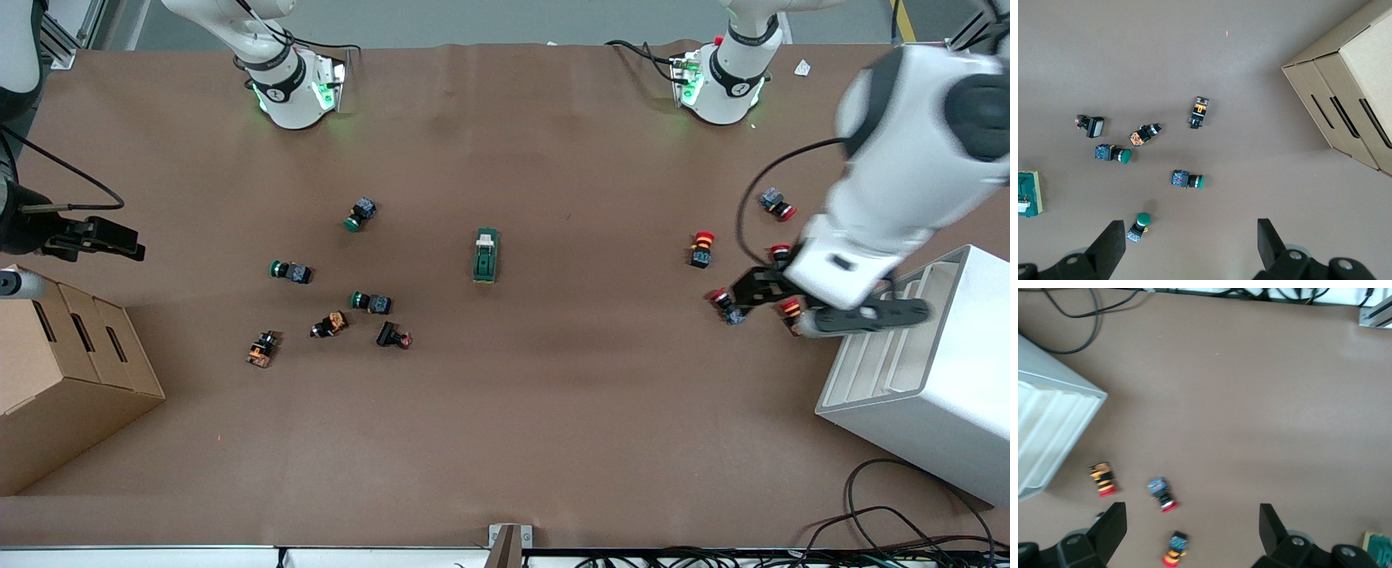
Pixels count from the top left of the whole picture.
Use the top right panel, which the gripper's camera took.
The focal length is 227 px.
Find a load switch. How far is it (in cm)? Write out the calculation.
Location: (1029, 194)
Edges: (1030, 171), (1030, 217)
Apparent size = 217 − 171 = 46 px
Actual size ≈ 12.4 cm
Depth = focal length × actual size / apparent size = 227 × 12.4 / 46 = 61.2 cm
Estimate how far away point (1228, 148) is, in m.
0.574
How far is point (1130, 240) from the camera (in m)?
0.642
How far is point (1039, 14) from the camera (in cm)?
51.1
